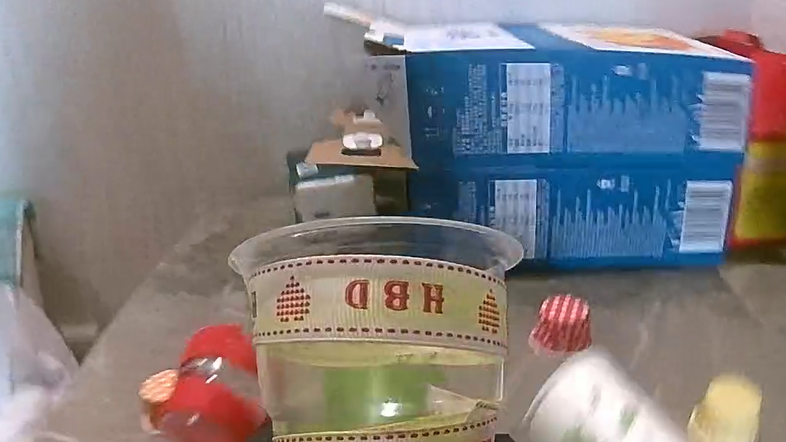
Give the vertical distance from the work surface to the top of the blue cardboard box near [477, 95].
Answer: Approximately 20.2 cm.
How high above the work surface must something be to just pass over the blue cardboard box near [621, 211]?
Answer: Approximately 9.0 cm.
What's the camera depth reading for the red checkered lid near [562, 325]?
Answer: Approximately 43.0 cm.
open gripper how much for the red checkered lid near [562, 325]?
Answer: Approximately 4.0 cm.
